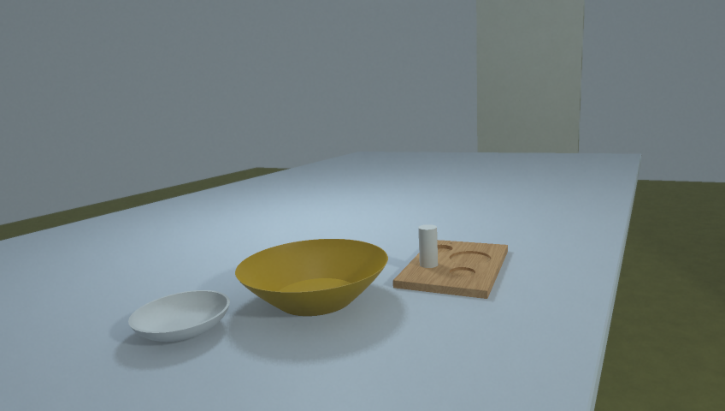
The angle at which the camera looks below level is 13°.
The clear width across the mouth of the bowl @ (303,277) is 0.17 m.
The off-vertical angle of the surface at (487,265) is 83°.
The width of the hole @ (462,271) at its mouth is 0.03 m.
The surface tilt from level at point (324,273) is 42°.
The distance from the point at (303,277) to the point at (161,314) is 0.17 m.
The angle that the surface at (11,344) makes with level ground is 0°.
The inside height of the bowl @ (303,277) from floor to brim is 0.04 m.
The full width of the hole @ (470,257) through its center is 0.05 m.
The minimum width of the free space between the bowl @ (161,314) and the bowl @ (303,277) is 0.02 m.
